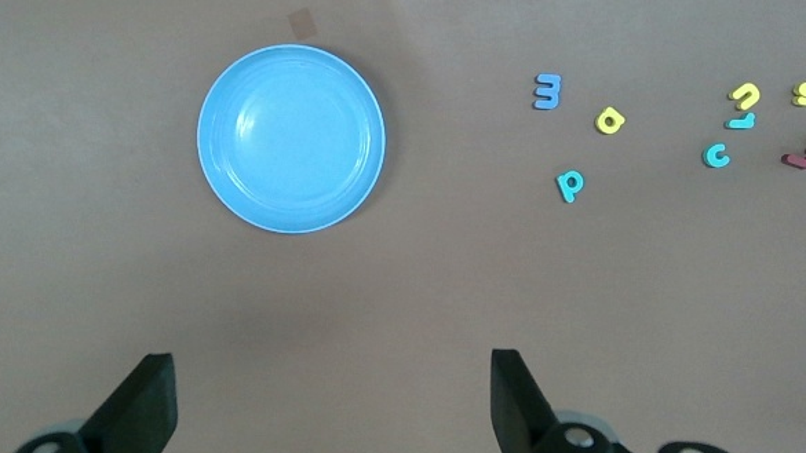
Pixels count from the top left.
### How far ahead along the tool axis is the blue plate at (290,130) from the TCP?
420 millimeters

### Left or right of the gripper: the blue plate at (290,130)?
left

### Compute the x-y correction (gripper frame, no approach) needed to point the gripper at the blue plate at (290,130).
left: 76 millimeters, up: 58 millimeters

